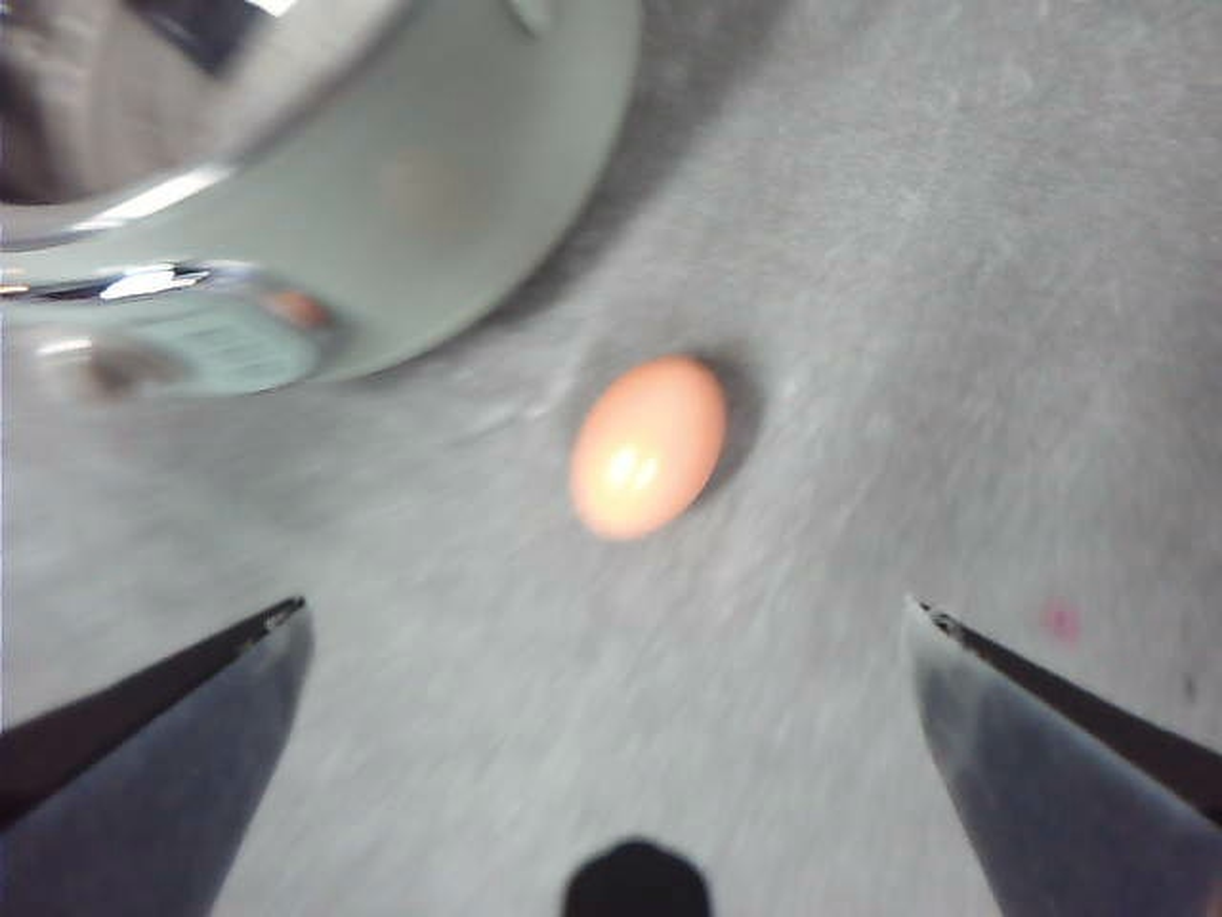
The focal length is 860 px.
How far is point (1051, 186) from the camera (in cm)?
27.9
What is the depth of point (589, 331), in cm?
30.9
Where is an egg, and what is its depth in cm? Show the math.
Location: (650, 446)
Edges: (603, 537), (693, 357)
Apparent span = √((693 − 603)² + (537 − 357)²) = 201 px
True span ≈ 6.3 cm
Distance from the camera = focal length × true span ÷ apparent span = 860 × 6.3 ÷ 201 = 27.0 cm
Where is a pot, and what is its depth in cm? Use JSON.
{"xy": [442, 213], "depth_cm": 24.1}
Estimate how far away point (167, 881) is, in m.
0.09
